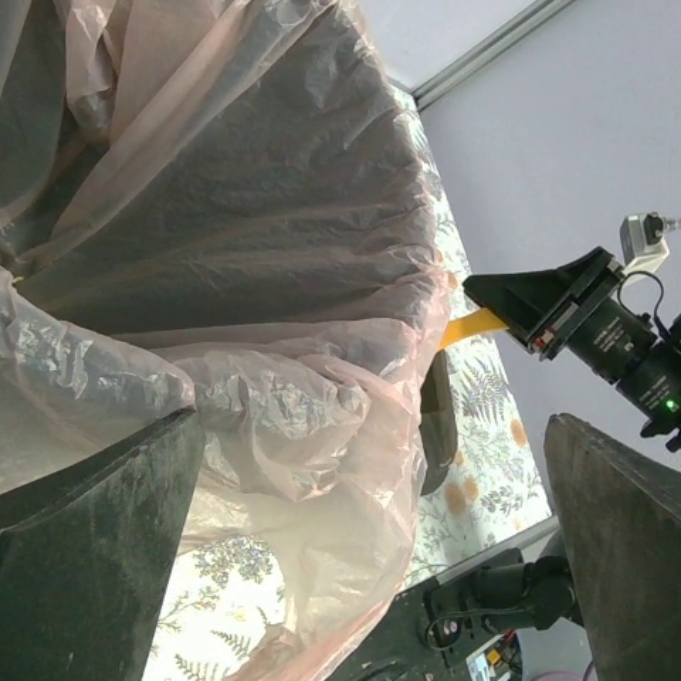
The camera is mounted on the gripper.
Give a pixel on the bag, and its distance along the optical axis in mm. x=134, y=213, 324mm
